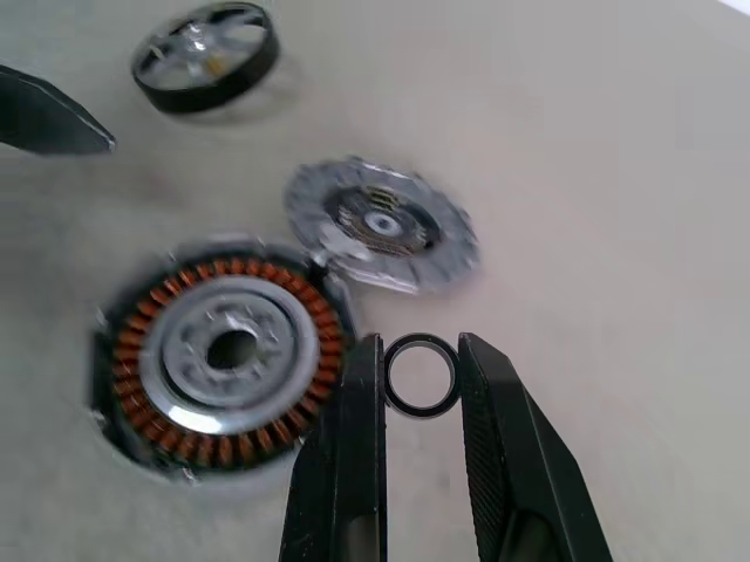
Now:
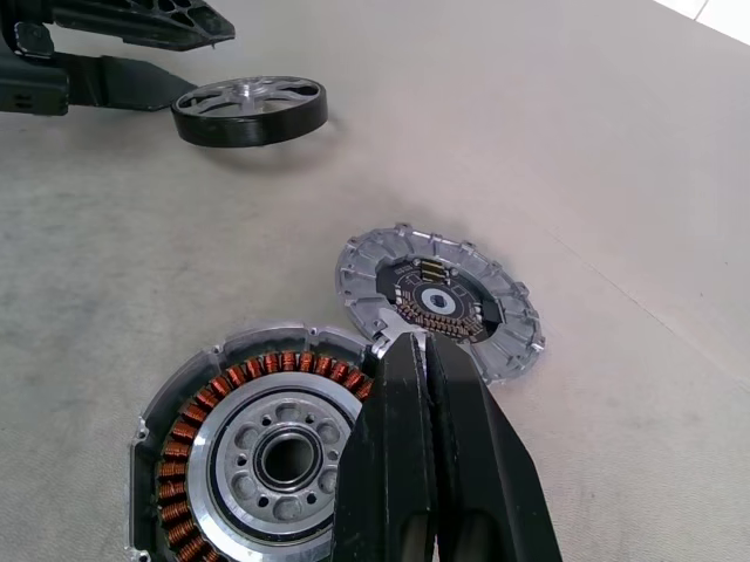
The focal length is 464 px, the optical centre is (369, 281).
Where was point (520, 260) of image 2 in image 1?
[467, 192]
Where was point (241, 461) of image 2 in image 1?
[191, 349]
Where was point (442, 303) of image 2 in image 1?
[386, 226]
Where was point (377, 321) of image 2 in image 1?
[321, 236]
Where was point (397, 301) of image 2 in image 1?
[343, 222]
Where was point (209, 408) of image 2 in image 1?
[161, 305]
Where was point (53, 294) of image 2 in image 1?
[21, 217]
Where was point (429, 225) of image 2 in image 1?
[380, 157]
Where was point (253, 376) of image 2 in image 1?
[203, 279]
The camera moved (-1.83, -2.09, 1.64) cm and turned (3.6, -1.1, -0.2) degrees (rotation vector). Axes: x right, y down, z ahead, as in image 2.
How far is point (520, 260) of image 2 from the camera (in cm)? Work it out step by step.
Match in image 1: (467, 192)
Lens distortion: small
With the camera's turn undone = (467, 192) rotated by (-3.6, 1.1, 0.2) degrees = (476, 222)
Shift in x = 476 - 520 = -44 px
Pixels from centre = 476 - 369 = 107 px
Depth = (focal length * move right - pixels from centre * move ahead) / shift = (464 * (-1.83) - 107 * 1.64) / (-44) = (-849.12 - 175.48) / (-44) = -1024.6 / (-44) = 23.3 cm
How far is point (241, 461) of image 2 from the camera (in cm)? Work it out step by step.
Match in image 1: (191, 349)
Lens distortion: small
With the camera's turn undone = (191, 349) rotated by (-3.6, 1.1, 0.2) degrees = (199, 378)
Shift in y = 378 - 461 = -83 px
Pixels from centre = 378 - 281 = 97 px
Depth = (focal length * move down - pixels from centre * move ahead) / shift = (464 * (-2.09) - 97 * 1.64) / (-83) = (-969.76 - 159.08) / (-83) = -1128.84 / (-83) = 13.6 cm
